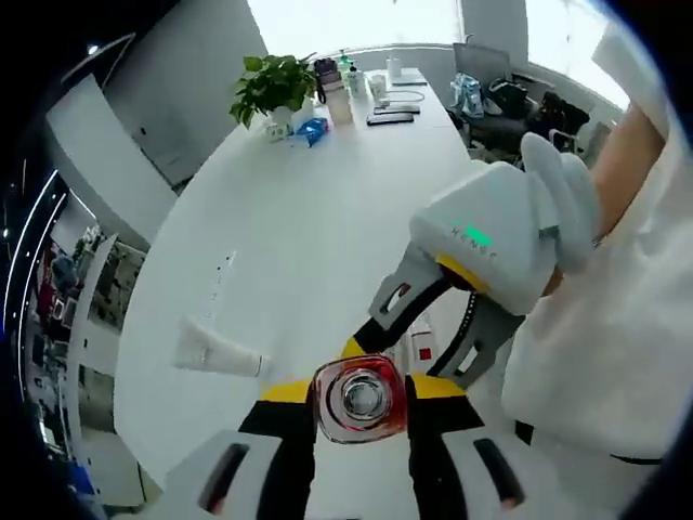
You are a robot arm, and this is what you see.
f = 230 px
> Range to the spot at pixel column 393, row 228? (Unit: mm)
About 417 mm.
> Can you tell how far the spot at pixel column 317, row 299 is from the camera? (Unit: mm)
The camera is 384 mm from the spot at pixel column 317, row 299.
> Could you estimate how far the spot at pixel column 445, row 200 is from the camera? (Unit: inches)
It's 3.1 in away.
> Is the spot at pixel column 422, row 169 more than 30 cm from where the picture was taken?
yep
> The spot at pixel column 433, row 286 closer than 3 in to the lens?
nope
